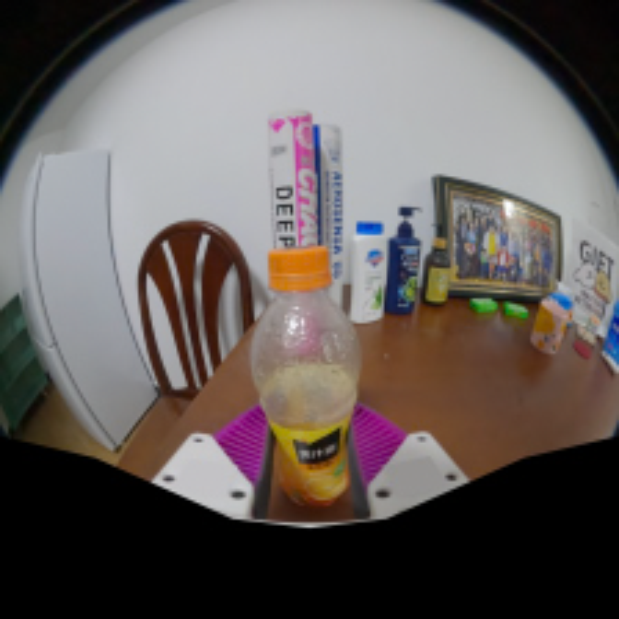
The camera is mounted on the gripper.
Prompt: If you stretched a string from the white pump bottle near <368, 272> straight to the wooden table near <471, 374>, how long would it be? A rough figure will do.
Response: 27 cm.

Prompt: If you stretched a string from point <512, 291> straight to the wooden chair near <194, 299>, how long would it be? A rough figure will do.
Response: 102 cm.

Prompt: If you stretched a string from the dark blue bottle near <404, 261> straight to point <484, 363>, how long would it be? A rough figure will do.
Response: 27 cm.

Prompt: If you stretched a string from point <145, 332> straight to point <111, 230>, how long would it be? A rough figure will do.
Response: 56 cm.

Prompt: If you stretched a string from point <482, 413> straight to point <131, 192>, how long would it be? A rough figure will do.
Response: 123 cm.

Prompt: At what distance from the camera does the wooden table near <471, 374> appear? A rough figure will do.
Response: 32 cm.

